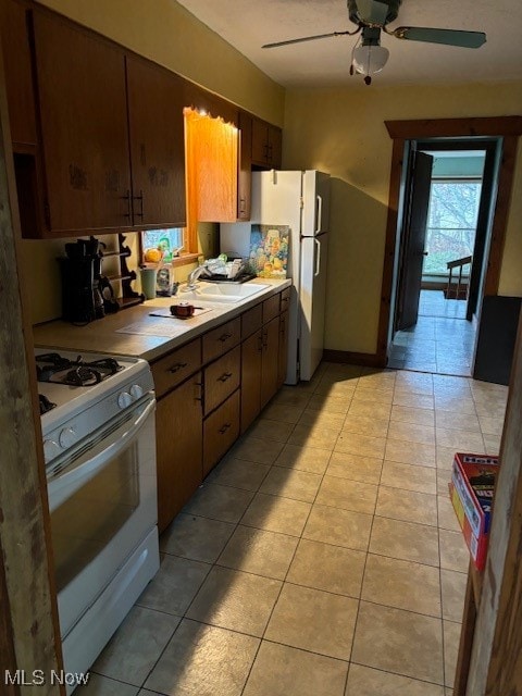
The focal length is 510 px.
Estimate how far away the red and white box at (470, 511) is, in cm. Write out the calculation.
Edges: (492, 455), (477, 569)
Physical span ≈ 23.7 cm
Span in the image = √((492 - 477)² + (569 - 455)²) = 115 px
Distance = focal length × physical span / span in the image = 510 × 23.7 / 115 = 105.1 cm
